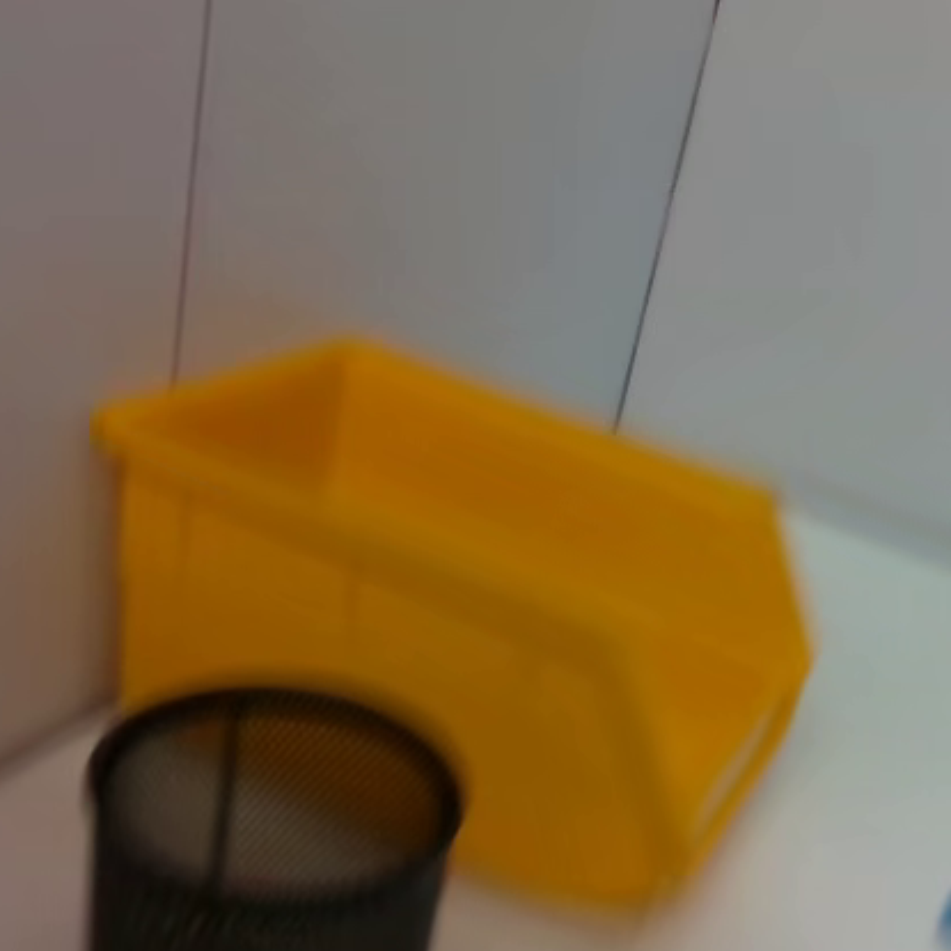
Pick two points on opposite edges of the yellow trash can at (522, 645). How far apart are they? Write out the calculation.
Real size: about 23.6 cm
Edges: (123, 495), (778, 741)
Size in pixels = sqrt((778 - 123)^2 + (741 - 495)^2) = 700 px
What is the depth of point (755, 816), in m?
0.512
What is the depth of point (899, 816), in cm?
53.3
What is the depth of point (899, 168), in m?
0.749
